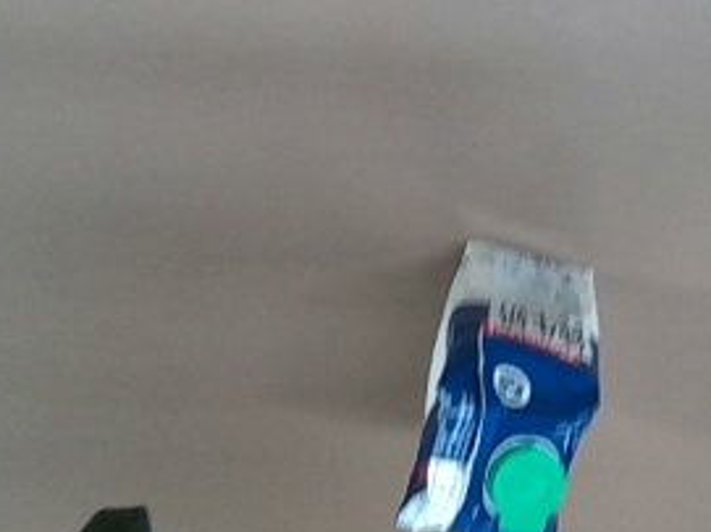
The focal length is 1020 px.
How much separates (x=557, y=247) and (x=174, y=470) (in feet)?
0.895

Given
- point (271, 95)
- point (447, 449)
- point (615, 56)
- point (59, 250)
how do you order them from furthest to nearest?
1. point (59, 250)
2. point (271, 95)
3. point (615, 56)
4. point (447, 449)

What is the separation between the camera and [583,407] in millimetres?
424

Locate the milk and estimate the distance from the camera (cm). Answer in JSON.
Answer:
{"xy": [512, 410], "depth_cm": 41.7}

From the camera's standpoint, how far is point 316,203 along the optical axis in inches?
23.67

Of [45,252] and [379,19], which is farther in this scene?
[45,252]

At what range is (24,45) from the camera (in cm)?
60.4

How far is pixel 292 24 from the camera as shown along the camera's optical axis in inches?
22.63

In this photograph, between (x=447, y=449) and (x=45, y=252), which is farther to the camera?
(x=45, y=252)

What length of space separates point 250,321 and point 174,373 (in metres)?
0.058

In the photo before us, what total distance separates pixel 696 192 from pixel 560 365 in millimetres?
181

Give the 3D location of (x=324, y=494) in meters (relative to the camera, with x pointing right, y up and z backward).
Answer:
(-0.017, -0.138, -0.651)

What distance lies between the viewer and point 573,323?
1.633ft

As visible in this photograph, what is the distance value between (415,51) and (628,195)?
0.482 ft

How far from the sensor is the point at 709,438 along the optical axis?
0.601 metres

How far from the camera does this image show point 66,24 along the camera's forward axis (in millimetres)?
597

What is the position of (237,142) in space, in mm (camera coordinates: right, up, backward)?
(-66, 72, -599)

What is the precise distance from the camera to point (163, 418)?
65.4 cm
